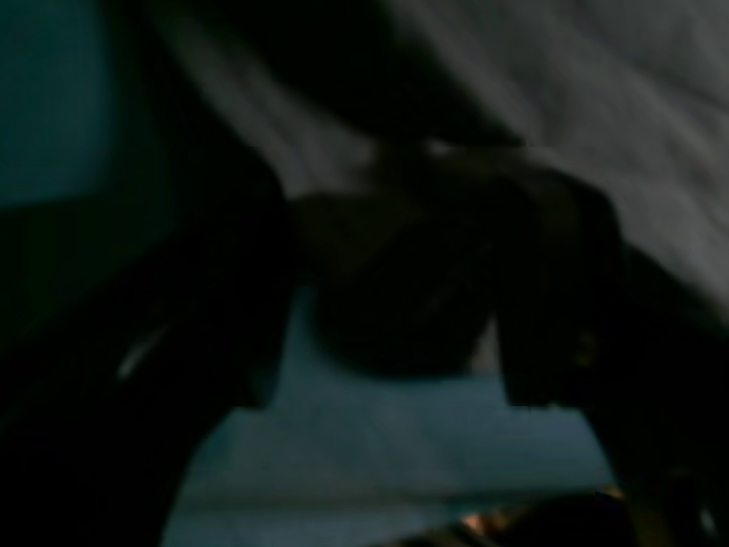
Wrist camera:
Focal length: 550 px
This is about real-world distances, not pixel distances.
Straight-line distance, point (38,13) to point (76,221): 3 centimetres.
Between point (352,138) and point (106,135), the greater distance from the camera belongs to point (352,138).
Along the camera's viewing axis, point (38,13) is 8 centimetres out.
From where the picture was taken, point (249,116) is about 10 centimetres away.
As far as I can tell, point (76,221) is 9 centimetres from the camera.
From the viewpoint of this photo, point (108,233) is 9 centimetres away.
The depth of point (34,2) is 8 centimetres.
